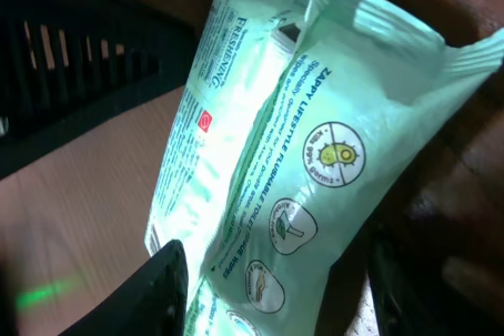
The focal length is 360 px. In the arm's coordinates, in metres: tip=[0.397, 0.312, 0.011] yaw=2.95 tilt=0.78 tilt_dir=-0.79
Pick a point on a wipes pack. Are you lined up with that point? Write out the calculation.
Wipes pack: pixel (373, 82)
Where the gripper would land if lowered straight down: (269, 266)
Gap right in the image ≈ 0.029 m
Gap up in the image ≈ 0.046 m
Image right, in the arm's axes = (cos(yaw), sin(yaw)) = (cos(2.95), sin(2.95)) = (-0.982, 0.190)
Image up, in the arm's axes = (-sin(yaw), cos(yaw)) = (-0.190, -0.982)
Move = gap right * image right + gap up * image up = 0.029 * (-0.982, 0.190) + 0.046 * (-0.190, -0.982) = (-0.037, -0.040) m
Goal = tip + move = (0.397, 0.312) + (-0.037, -0.040) = (0.360, 0.272) m
Distance to move = sqrt((-0.037)^2 + (-0.040)^2) = 0.054 m
Lined up (within 0.02 m)? 0.054 >= 0.02, so no
